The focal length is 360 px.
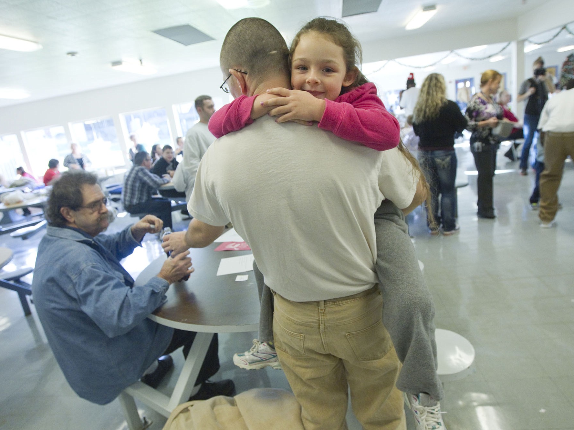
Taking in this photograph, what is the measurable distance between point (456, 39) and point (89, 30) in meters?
8.27

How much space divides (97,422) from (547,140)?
4415 millimetres

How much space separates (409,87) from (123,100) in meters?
9.13

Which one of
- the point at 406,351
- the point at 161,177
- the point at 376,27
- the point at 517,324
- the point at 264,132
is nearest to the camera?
the point at 264,132

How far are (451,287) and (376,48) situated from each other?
833 cm

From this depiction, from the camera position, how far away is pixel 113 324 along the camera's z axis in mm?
1400

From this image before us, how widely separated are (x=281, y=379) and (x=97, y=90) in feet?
40.3

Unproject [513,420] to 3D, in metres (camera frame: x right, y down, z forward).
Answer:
(1.02, 0.92, 1.59)

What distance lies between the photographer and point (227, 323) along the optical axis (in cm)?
133

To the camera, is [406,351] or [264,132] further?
[406,351]

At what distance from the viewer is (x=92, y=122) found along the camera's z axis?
12.2m

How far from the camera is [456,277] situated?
294cm

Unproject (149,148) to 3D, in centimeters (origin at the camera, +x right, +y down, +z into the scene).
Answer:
(-475, -230, 1234)

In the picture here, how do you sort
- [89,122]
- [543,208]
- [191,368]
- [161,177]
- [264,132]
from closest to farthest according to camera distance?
[264,132], [191,368], [543,208], [161,177], [89,122]

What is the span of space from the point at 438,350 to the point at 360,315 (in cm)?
117

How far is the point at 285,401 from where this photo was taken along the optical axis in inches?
56.6

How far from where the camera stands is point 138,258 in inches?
182

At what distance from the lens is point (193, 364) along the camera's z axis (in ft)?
5.47

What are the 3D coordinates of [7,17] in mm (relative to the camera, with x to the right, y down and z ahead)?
(-3627, -2569, 4653)

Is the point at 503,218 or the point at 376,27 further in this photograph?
the point at 376,27

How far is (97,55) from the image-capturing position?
7.17 meters

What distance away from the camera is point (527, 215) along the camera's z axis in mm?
4195

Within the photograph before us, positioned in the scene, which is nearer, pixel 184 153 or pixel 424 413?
pixel 424 413
